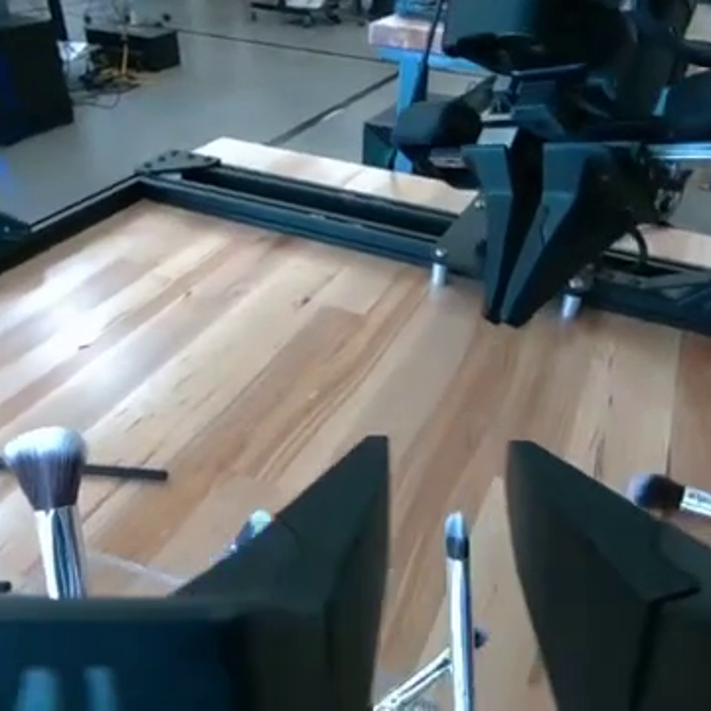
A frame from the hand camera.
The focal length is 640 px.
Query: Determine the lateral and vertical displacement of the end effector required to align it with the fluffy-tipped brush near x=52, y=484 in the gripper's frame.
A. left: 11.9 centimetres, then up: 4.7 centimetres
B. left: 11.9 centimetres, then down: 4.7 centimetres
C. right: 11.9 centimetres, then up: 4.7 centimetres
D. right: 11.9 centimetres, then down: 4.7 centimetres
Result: B. left: 11.9 centimetres, then down: 4.7 centimetres
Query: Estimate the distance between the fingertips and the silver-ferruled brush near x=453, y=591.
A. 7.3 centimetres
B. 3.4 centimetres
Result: A. 7.3 centimetres
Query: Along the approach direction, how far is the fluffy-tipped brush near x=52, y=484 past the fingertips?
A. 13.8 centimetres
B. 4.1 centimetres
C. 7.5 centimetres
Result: C. 7.5 centimetres
